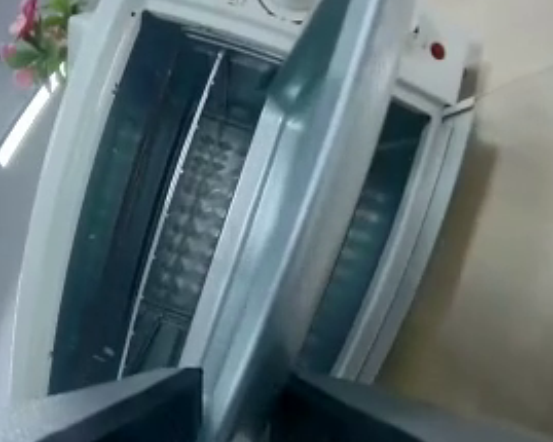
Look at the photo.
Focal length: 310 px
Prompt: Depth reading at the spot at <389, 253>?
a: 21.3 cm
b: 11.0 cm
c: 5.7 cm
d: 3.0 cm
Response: a

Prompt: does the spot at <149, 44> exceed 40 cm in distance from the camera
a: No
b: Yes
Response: a

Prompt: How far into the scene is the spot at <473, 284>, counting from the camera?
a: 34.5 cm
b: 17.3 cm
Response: b

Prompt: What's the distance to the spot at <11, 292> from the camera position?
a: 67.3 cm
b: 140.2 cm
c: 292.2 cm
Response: c

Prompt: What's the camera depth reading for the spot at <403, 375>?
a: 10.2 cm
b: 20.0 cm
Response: b

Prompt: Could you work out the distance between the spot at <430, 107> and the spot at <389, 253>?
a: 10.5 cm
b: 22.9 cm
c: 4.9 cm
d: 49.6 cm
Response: a

